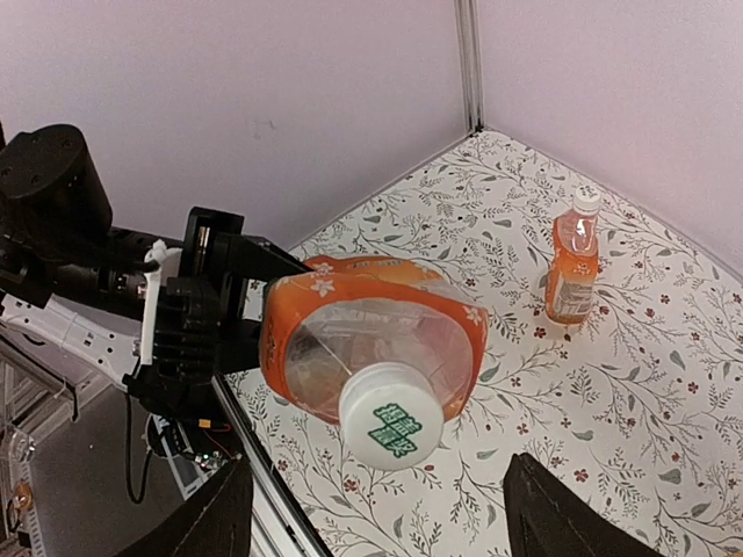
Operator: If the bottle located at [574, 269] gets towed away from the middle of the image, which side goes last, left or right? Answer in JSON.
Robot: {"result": "left"}
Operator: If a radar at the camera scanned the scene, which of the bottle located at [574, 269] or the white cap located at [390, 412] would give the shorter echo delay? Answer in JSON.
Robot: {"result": "the white cap"}
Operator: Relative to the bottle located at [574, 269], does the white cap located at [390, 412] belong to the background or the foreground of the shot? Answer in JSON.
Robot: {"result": "the foreground"}
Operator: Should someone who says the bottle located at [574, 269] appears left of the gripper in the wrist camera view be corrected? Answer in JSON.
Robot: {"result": "yes"}
